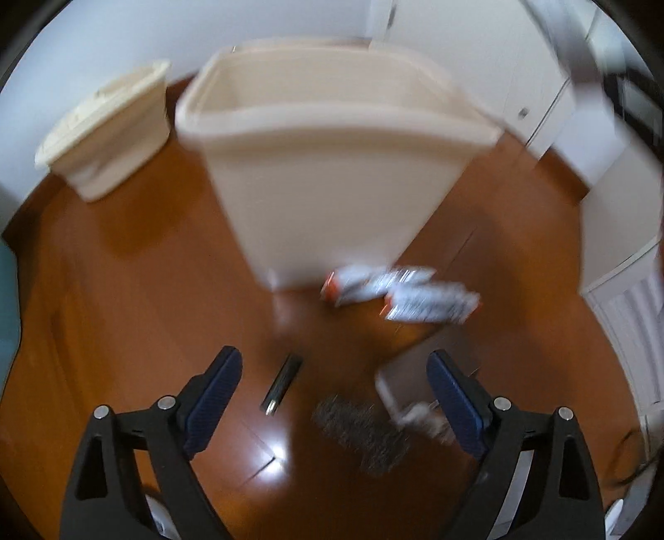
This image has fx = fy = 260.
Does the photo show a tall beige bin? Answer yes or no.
yes
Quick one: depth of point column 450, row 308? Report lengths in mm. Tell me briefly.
That's 296 mm.
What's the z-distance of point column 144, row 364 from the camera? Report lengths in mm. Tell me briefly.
Point column 144, row 364 sits about 224 mm away.
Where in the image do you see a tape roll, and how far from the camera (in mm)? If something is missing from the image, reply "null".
null
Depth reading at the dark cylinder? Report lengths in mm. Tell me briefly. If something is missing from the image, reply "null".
Maybe 244 mm.
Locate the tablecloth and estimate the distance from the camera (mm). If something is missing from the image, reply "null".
null
